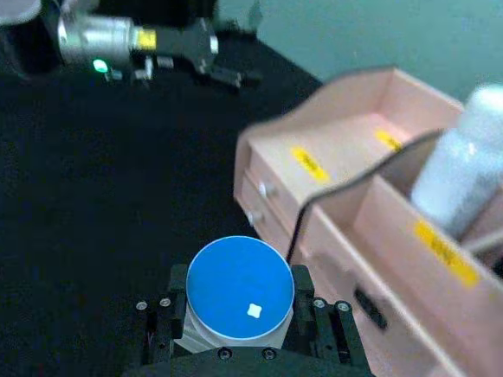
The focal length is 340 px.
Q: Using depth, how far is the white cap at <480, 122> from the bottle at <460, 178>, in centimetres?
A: Roughly 3.8 centimetres.
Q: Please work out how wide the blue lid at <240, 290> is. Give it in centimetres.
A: About 4.7 centimetres across.
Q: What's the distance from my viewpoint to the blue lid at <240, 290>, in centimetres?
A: Somewhere near 14.8 centimetres.
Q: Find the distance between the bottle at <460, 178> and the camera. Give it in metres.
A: The camera is 0.219 metres from the bottle at <460, 178>.
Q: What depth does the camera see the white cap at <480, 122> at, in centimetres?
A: That's 20.1 centimetres.
